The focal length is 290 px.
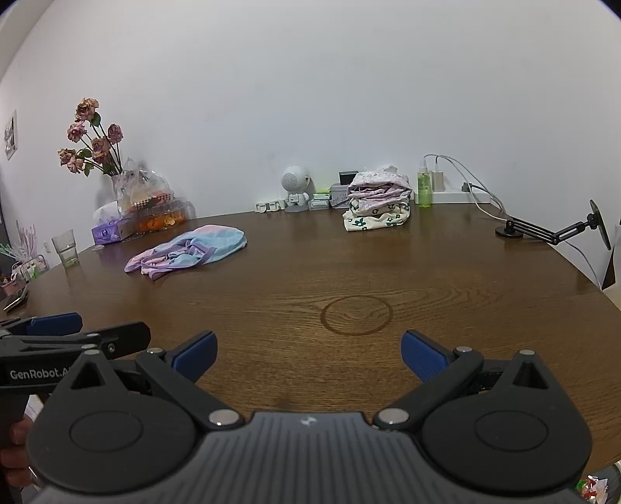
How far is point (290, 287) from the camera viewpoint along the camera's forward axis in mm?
387

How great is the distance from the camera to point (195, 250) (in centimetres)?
54.7

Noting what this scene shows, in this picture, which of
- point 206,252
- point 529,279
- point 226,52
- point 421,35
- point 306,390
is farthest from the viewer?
point 226,52

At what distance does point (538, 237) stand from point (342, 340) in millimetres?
431

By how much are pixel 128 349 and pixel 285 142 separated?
0.792 metres

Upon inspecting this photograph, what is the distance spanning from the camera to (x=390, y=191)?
0.565m

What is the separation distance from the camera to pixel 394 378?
0.694 feet

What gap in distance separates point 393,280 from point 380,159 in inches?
20.50

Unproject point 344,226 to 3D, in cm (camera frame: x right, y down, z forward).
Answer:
(7.3, -7.8, 62.0)

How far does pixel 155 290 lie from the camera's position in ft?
1.427

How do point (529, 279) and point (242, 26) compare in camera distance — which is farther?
point (242, 26)

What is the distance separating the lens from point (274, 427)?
5.3cm

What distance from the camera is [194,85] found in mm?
801

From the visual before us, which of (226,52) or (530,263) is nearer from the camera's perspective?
(530,263)

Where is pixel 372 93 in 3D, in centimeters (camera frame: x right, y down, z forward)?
(17.2, -47.1, 69.8)

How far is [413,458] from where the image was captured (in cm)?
4.2

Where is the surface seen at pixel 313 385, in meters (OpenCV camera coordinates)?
(0.002, 0.100, 0.219)

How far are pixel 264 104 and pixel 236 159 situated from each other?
19.8 cm

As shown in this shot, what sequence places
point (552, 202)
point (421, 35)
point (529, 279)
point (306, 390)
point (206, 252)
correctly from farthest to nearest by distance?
point (552, 202) > point (421, 35) > point (206, 252) > point (529, 279) > point (306, 390)

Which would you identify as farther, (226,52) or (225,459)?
(226,52)

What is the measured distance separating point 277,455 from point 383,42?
2.947 feet

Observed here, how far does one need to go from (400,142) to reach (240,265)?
560 mm

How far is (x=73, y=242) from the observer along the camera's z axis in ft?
2.339
